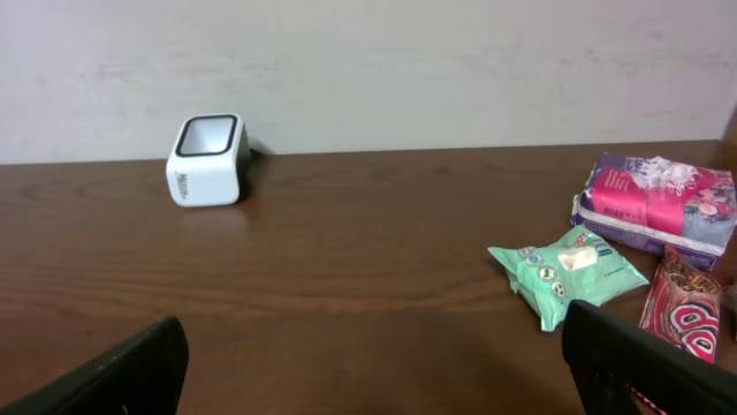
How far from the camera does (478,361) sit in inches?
10.94

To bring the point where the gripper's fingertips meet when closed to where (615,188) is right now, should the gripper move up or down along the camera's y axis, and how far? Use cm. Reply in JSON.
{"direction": "up", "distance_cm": 5.2}

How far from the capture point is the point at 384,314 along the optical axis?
0.32 metres

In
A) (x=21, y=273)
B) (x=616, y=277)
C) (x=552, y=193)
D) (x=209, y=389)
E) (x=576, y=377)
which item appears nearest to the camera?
(x=576, y=377)

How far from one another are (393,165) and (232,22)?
0.30m

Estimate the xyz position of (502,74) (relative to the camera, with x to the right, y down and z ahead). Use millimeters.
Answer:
(202, -193, 545)

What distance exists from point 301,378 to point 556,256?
0.23 metres

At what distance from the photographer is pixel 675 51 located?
20.73 inches

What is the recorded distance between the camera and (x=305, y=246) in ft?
1.34

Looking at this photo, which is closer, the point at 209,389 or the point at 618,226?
the point at 209,389

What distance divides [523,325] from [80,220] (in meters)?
0.53

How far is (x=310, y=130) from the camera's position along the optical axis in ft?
1.96

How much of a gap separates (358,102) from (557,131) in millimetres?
320

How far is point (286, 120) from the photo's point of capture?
58.8 centimetres

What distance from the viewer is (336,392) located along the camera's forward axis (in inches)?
10.29

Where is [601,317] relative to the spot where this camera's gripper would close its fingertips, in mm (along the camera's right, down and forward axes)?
(52, -10, -14)

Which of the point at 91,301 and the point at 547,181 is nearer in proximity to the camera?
the point at 91,301

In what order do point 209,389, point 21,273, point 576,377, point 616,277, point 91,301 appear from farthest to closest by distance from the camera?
point 21,273
point 91,301
point 616,277
point 209,389
point 576,377

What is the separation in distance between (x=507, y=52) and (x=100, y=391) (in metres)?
0.58

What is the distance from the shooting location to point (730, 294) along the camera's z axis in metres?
0.30

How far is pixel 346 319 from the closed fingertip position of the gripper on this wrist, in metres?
0.23

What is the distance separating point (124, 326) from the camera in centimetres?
32.0

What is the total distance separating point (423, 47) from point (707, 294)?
42.0 cm

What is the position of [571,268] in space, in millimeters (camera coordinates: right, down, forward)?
(171, 51, 307)

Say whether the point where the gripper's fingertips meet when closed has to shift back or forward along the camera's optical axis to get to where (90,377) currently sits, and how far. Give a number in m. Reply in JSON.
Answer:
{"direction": "back", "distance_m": 0.029}

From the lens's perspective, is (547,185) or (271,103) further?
(271,103)

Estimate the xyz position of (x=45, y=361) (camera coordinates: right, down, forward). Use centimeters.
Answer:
(-25.3, 12.3, 29.3)
